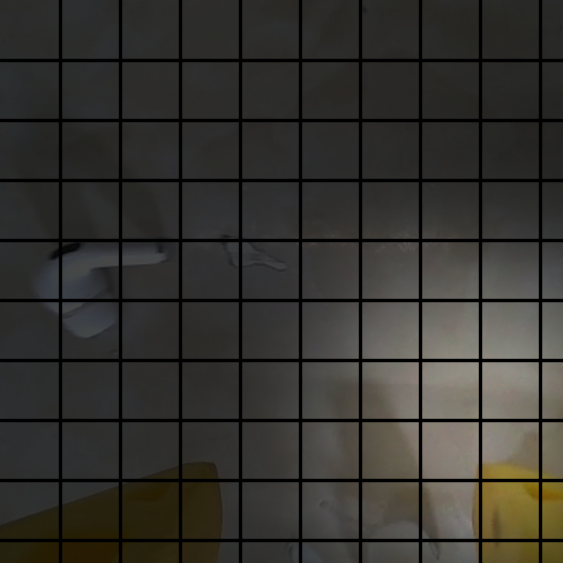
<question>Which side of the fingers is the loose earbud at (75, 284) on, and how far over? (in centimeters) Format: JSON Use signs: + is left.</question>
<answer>{"left_cm": 6.2}</answer>
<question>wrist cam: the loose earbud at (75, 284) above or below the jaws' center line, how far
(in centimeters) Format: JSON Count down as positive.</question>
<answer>{"down_cm": -1.1}</answer>
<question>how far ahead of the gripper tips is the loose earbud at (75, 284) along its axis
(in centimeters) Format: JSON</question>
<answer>{"answer_cm": 5.2}</answer>
